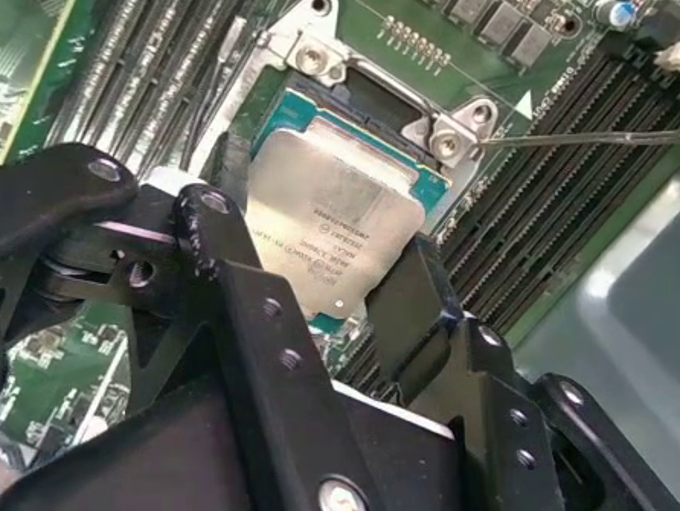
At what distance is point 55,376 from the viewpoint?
0.687 feet

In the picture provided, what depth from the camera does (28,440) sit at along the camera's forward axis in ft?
0.722

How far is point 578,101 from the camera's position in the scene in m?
0.178

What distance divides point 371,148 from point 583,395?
0.232ft

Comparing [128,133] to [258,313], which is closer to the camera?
[258,313]

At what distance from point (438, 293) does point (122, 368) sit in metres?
0.130

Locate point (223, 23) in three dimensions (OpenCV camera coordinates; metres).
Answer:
(-0.032, -0.064, 0.163)

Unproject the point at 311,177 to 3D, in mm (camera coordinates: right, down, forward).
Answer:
(-7, -18, 138)

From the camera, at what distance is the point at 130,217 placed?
10.1cm

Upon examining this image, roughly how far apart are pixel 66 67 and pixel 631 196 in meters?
0.172

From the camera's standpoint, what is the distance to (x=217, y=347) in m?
0.082

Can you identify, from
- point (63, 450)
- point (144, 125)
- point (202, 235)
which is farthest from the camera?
point (63, 450)

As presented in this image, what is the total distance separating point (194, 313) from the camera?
0.091 metres

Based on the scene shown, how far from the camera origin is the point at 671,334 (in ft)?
0.572

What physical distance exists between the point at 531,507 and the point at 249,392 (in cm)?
3.9

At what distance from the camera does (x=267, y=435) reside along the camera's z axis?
0.215ft

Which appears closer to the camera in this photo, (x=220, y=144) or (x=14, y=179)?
(x=14, y=179)

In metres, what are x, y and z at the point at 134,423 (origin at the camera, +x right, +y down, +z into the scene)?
(-0.023, 0.019, 0.067)

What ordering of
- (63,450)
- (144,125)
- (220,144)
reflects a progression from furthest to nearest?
(63,450), (144,125), (220,144)

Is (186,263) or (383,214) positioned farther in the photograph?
(383,214)

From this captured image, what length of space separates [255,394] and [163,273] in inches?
1.65

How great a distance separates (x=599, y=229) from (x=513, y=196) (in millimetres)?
33

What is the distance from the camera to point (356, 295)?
0.504 ft
